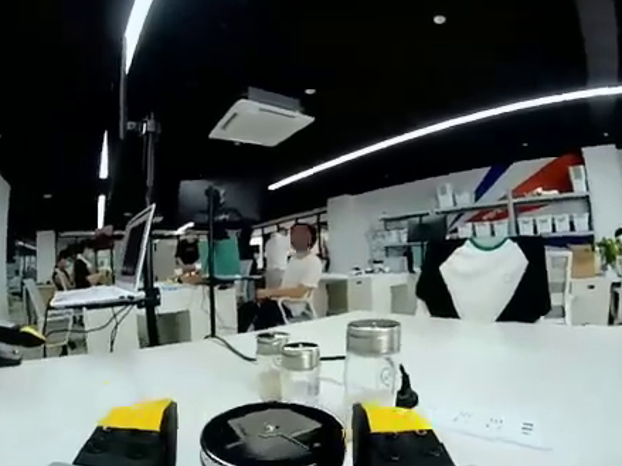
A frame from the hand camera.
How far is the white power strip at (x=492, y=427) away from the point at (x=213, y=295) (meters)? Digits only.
1.89
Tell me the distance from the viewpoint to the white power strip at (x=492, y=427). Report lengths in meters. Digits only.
0.24
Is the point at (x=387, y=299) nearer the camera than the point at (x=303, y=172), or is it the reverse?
point at (x=387, y=299)
